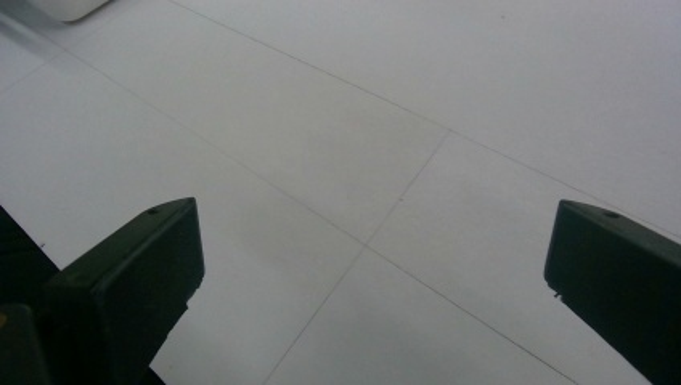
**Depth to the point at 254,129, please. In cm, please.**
23.3 centimetres

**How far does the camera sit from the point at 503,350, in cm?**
15.7 centimetres

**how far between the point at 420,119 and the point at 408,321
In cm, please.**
12.5 centimetres

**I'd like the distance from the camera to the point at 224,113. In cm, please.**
24.2 centimetres

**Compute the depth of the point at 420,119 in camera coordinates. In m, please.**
0.225 metres

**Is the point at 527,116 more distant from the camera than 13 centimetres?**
Yes

